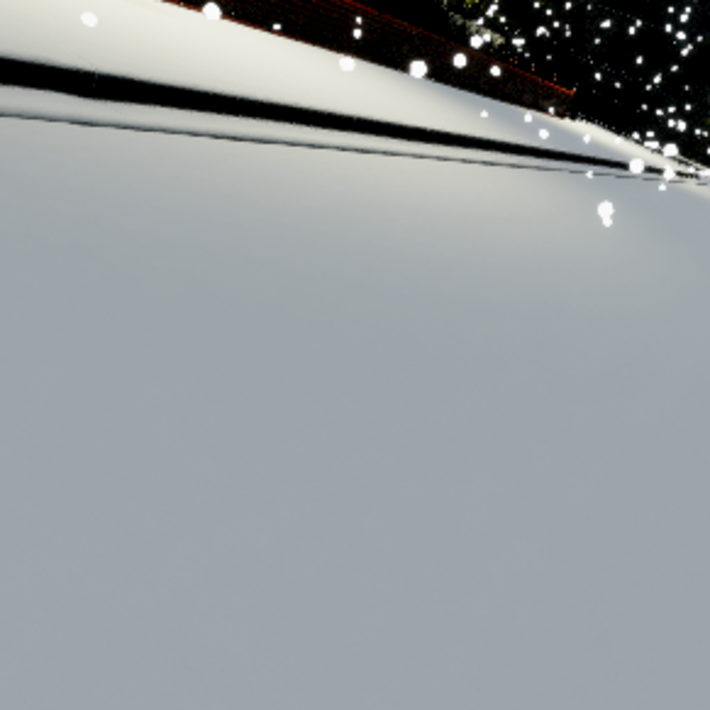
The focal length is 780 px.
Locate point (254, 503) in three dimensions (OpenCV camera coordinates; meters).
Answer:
(-0.27, 0.44, 2.41)

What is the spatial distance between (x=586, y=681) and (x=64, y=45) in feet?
19.2

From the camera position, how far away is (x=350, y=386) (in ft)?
10.8

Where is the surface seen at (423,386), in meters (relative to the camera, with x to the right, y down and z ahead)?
(0.32, 0.14, 3.50)

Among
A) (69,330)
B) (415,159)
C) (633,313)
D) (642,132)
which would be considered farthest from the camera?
(642,132)

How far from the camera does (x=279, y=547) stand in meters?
2.25

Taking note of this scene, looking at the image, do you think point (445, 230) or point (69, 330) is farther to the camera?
point (445, 230)

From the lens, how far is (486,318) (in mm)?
4690

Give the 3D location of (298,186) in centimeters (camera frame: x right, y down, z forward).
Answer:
(-37, -125, 600)

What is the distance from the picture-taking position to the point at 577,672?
2122 millimetres

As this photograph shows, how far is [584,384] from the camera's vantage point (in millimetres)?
4180

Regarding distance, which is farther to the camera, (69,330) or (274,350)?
(274,350)

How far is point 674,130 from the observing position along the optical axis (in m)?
42.6

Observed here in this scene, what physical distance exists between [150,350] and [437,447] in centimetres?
111

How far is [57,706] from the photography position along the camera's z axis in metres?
1.66

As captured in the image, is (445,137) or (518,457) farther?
(445,137)

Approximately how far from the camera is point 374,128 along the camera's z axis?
891 cm

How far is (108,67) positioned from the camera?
235 inches

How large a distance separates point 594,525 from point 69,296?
7.09 feet

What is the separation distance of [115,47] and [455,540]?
229 inches

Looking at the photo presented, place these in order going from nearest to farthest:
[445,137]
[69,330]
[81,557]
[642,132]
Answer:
[81,557] → [69,330] → [445,137] → [642,132]

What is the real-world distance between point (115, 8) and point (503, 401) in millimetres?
7506

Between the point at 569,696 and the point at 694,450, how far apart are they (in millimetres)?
2209
